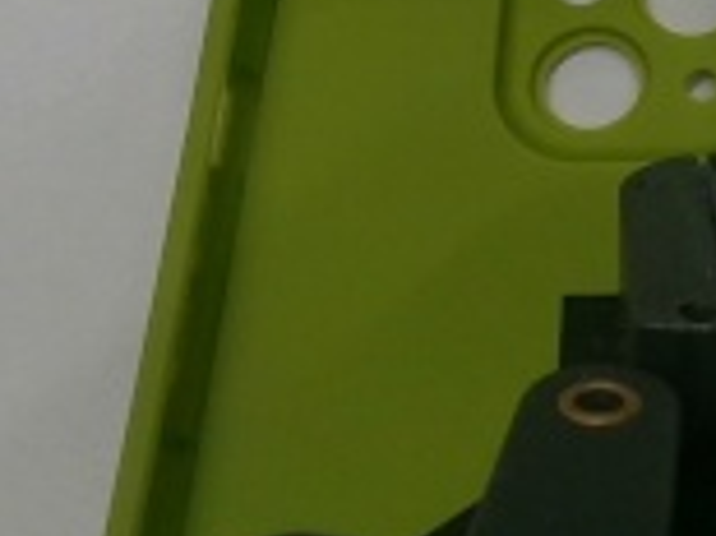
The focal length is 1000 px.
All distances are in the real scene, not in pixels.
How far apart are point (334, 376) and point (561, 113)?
0.139 ft

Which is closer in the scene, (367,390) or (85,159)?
(367,390)

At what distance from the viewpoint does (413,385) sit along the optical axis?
11.9 centimetres

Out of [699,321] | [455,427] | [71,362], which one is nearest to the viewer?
[699,321]

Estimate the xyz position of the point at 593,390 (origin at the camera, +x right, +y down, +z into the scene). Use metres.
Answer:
(0.016, 0.008, 0.067)

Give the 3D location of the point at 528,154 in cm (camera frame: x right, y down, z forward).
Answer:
(2.1, -1.4, 12.2)

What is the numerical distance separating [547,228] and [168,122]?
0.182 feet

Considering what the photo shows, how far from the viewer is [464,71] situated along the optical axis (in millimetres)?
128

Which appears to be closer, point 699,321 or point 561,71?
point 699,321

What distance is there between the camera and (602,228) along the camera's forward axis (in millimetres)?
117

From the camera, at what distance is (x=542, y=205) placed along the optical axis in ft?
0.394

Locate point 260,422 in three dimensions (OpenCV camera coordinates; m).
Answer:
(-0.010, 0.018, 0.124)

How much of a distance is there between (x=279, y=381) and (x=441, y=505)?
25 millimetres

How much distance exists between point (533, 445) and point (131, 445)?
0.069 metres

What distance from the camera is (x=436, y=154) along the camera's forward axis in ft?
0.415

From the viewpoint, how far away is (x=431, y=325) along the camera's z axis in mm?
121

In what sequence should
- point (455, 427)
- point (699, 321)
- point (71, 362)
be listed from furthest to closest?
point (71, 362) > point (455, 427) > point (699, 321)

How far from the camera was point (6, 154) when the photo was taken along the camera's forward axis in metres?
0.150

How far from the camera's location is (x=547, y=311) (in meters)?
0.116

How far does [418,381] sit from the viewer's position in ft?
0.391

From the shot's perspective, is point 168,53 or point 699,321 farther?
point 168,53

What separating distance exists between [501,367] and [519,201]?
0.020 meters

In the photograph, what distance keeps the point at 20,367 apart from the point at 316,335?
0.128 feet
